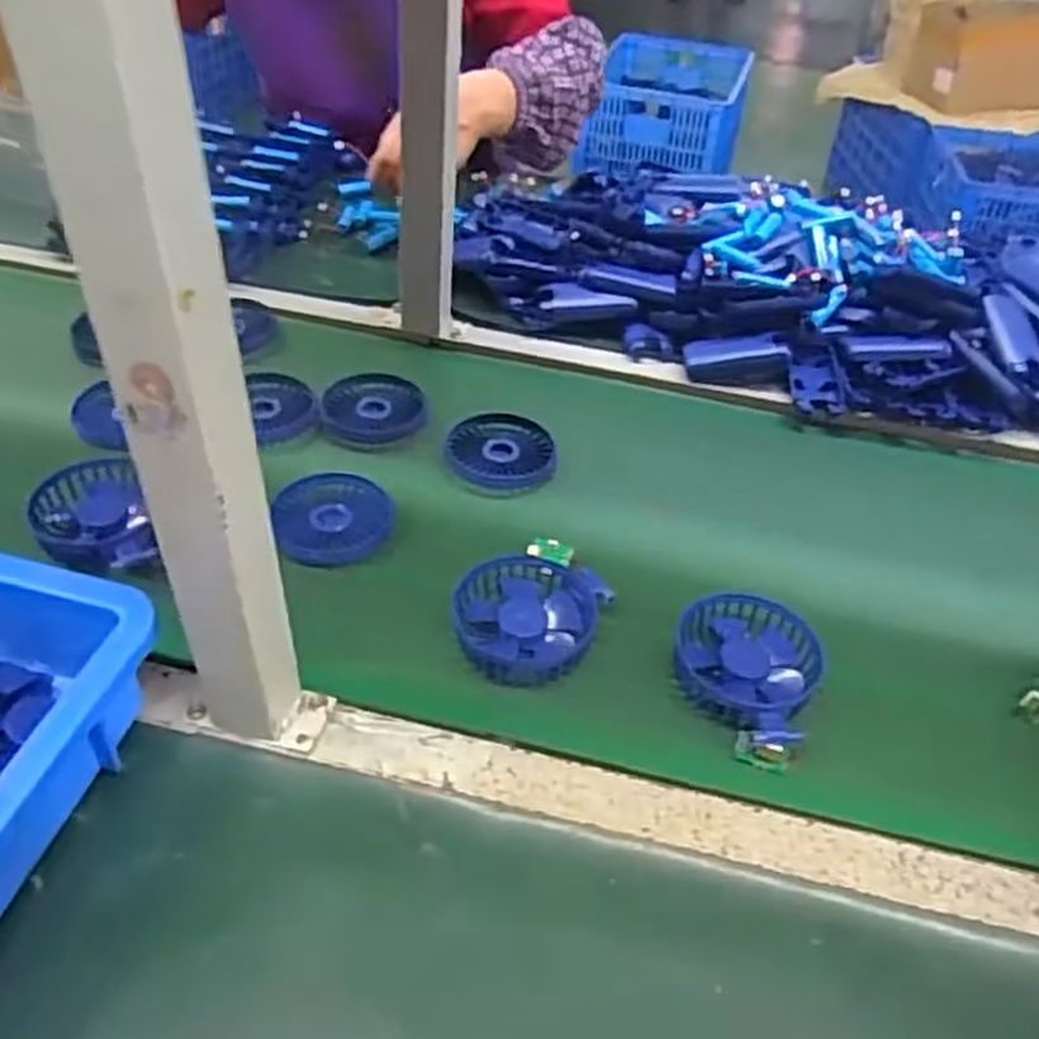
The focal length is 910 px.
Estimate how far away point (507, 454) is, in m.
0.72
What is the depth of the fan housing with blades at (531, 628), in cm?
57.5
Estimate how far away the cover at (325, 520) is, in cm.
65.5
